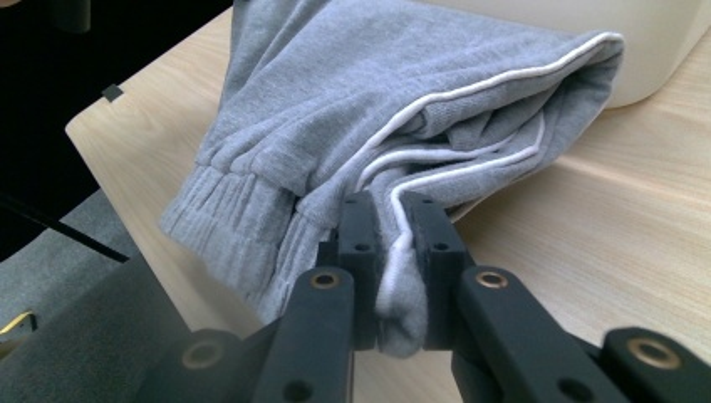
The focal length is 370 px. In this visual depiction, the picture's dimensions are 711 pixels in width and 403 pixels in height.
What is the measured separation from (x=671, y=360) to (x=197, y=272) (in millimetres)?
236

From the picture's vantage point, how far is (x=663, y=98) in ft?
0.677

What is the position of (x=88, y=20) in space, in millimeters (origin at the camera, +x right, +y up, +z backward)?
(-191, 129, -259)

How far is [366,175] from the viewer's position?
137mm

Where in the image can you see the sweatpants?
(403, 93)

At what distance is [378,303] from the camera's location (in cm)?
8.2

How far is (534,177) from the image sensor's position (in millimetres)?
200

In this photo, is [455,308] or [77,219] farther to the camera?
[77,219]

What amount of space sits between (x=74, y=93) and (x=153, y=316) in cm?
109.8

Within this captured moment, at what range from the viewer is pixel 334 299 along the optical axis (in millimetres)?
65

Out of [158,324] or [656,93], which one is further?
[158,324]

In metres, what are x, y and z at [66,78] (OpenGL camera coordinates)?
(-0.827, 0.352, -1.036)

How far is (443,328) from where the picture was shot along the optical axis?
0.080 meters

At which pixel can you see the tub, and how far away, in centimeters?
(654, 42), 17.1 centimeters

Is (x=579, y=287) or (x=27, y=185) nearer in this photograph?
(x=579, y=287)

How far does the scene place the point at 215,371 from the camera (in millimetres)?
53

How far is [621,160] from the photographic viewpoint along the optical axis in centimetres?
19.0

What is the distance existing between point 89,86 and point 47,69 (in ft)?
0.322

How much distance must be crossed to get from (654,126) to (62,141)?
1.437 meters
